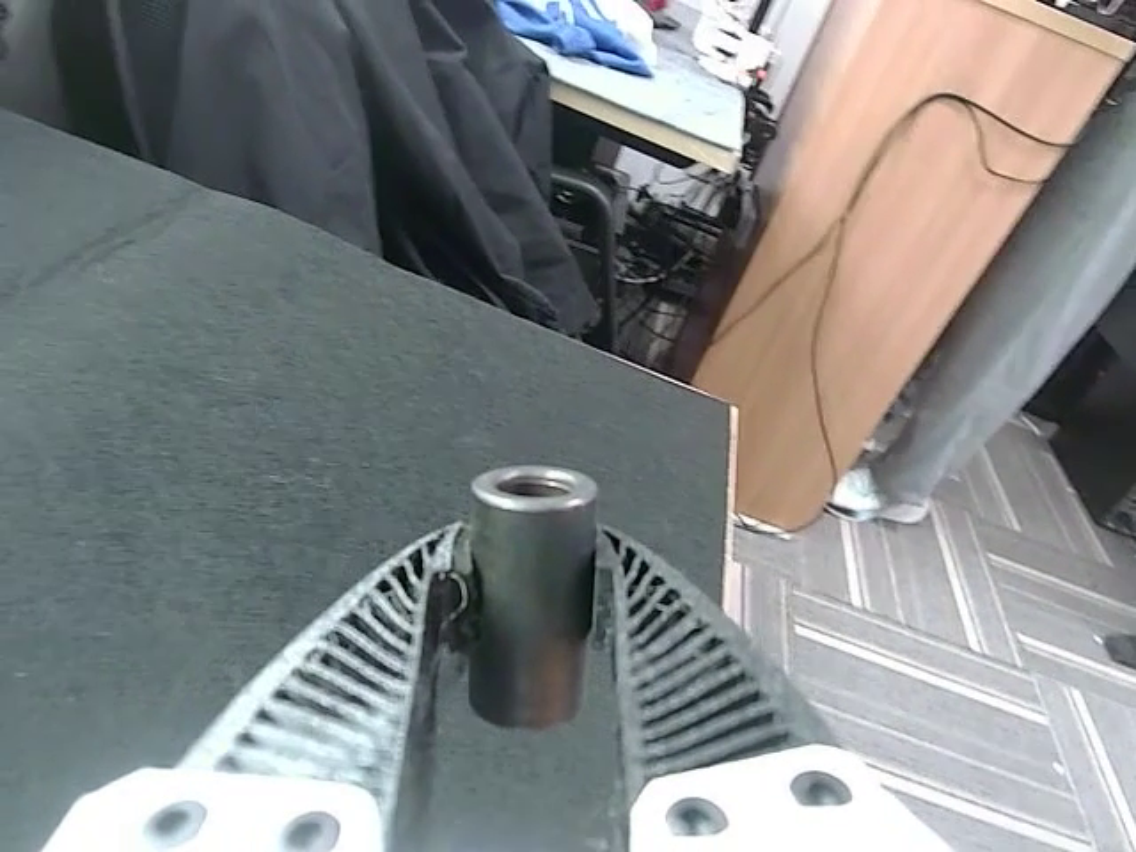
The sleeve measures 0.8 in across.
The estimated length of the sleeve is 1.6 in.
